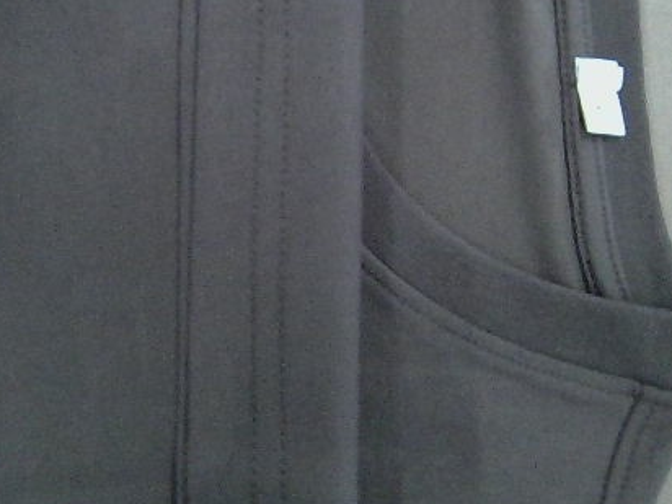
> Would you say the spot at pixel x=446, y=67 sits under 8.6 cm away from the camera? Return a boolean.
false
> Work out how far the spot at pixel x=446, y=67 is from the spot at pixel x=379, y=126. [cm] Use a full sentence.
The vector from the spot at pixel x=446, y=67 to the spot at pixel x=379, y=126 has a length of 2 cm.
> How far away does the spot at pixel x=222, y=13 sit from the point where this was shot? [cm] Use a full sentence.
The camera is separated from the spot at pixel x=222, y=13 by 17 cm.
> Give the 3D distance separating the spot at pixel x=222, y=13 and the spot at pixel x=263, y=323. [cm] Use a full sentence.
A string stretched from the spot at pixel x=222, y=13 to the spot at pixel x=263, y=323 would measure 7 cm.
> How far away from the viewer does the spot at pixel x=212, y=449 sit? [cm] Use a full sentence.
The estimated depth of the spot at pixel x=212, y=449 from the camera is 16 cm.
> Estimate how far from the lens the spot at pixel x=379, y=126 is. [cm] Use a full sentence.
From where the picture was taken, the spot at pixel x=379, y=126 is about 18 cm away.
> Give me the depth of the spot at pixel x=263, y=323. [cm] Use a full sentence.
The spot at pixel x=263, y=323 has a depth from the camera of 17 cm.
